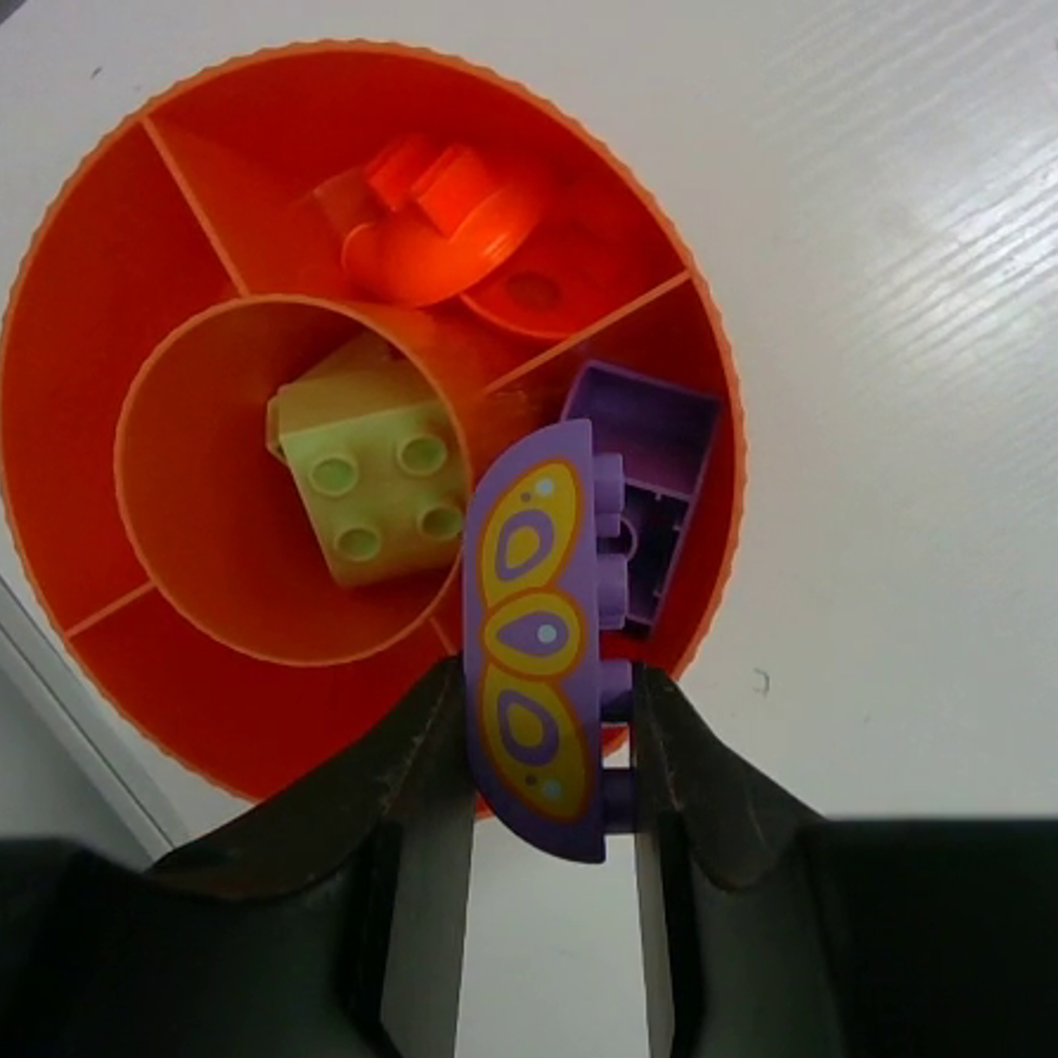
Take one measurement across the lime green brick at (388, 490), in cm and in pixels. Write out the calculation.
True span ≈ 4.4 cm
Opposite edges: (325, 360), (425, 567)
Span in the image = √((425 − 325)² + (567 − 360)²) = 230 px
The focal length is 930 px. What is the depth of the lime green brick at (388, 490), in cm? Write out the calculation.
Depth = focal length × true span ÷ span in the image = 930 × 4.4 ÷ 230 = 17.8 cm
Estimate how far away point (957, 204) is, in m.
0.23
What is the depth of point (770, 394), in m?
0.25
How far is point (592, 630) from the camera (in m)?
0.12
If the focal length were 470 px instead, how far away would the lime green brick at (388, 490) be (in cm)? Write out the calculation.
Depth = focal length × true span ÷ span in the image = 470 × 4.4 ÷ 230 = 9.0 cm
